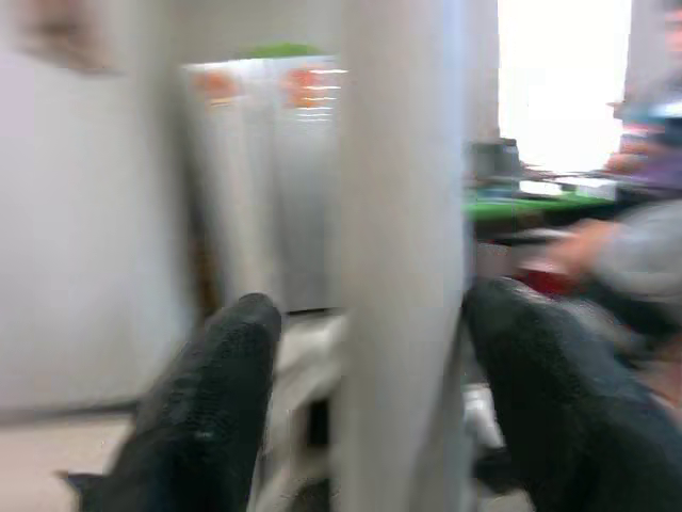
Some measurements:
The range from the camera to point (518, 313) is 8 cm.
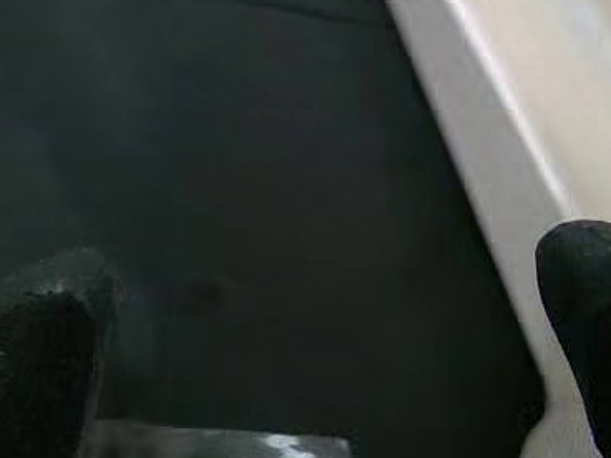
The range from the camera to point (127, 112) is 22 cm.
